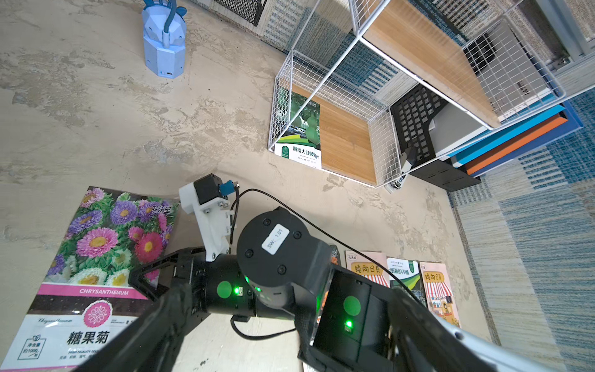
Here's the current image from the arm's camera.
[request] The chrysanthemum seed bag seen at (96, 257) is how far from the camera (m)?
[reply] It's about 0.242 meters away.
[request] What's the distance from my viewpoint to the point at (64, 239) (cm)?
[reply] About 23.4 centimeters.
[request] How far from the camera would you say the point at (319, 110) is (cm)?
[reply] Estimated at 52.0 centimeters.
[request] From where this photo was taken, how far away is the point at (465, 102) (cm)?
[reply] The depth is 28.8 centimeters.
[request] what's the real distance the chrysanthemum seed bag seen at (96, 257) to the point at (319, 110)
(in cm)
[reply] Just about 48.0 centimeters.
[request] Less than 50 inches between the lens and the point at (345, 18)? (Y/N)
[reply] Y
